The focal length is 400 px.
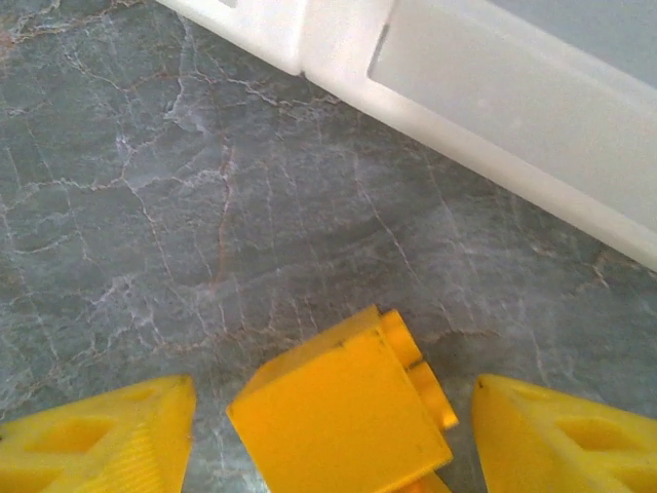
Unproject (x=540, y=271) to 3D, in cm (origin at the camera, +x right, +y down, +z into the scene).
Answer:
(5.8, 0.8, 11.1)

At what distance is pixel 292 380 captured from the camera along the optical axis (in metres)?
0.085

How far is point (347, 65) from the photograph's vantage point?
0.080 m

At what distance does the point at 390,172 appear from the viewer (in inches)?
4.50

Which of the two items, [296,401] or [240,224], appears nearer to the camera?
[296,401]

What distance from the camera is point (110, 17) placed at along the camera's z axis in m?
0.121

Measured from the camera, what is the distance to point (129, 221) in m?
0.121

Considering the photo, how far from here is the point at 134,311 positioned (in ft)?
0.396

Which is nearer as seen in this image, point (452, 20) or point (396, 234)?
point (452, 20)

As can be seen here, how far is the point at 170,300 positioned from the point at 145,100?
0.061 meters

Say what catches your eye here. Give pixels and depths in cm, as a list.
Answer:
- tray (493,103): 7.5 cm
- yellow brick (344,411): 8.4 cm
- counter (204,205): 11.9 cm

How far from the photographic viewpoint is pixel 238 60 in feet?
0.387

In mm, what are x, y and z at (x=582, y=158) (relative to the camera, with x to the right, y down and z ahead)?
(47, -16, 74)

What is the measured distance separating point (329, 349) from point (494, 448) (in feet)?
0.130

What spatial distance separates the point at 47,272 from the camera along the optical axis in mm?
123

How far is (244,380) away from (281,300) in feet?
0.086

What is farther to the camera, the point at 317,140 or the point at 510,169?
the point at 317,140

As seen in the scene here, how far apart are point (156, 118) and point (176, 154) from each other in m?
0.013
